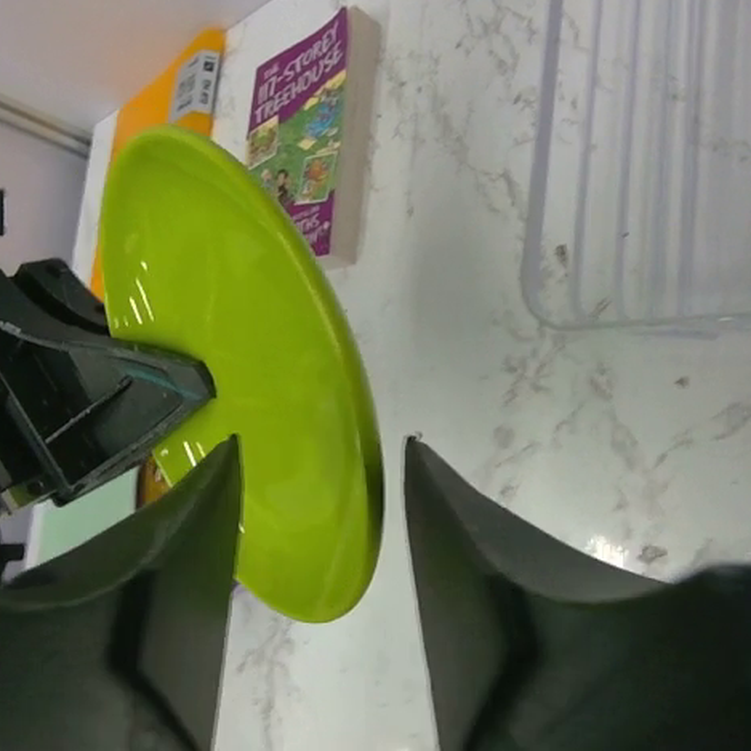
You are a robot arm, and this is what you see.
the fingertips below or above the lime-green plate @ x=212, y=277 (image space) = below
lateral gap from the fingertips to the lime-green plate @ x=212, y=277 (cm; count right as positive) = -4
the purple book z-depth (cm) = 49
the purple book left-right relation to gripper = left
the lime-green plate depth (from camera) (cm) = 20
